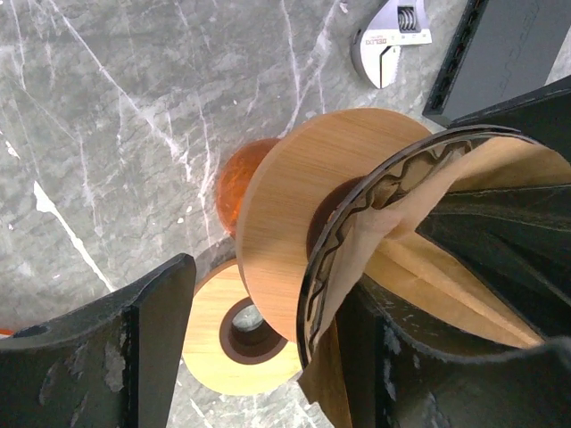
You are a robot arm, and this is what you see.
- Not the pixel distance, the real one: how far is the surface at (47,19) from the surface at (356,146)?
a. 143 mm
b. 306 mm
c. 209 mm
d. 98 mm
- c
- Measure the surface at (105,69) to the surface at (51,316), straight line.
a. 43 mm
b. 178 mm
c. 88 mm
d. 21 mm
- b
- Determine the additional camera distance of the surface at (95,142) over the surface at (356,146).
a. 86 mm
b. 142 mm
- a
- How much distance separates the camera from the surface at (194,305)?
a. 132 mm
b. 612 mm
c. 284 mm
- c
- Tell which is farther away: the surface at (47,19) or the surface at (51,316).
a. the surface at (51,316)
b. the surface at (47,19)
- a
